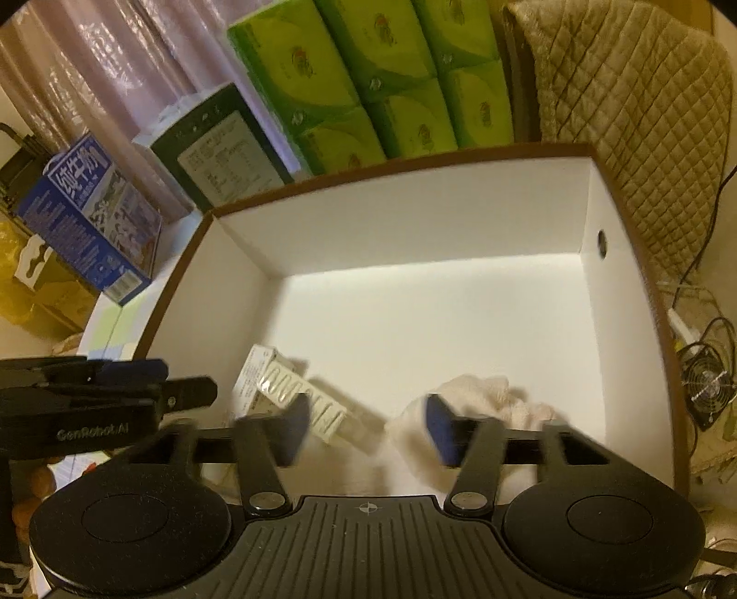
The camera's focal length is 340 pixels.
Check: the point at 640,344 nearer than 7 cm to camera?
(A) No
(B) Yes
(A) No
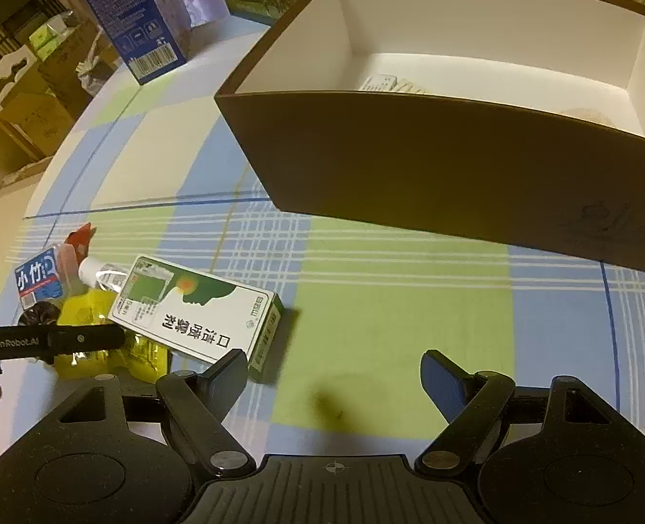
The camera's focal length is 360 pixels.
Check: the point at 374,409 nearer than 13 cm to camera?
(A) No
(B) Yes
(A) No
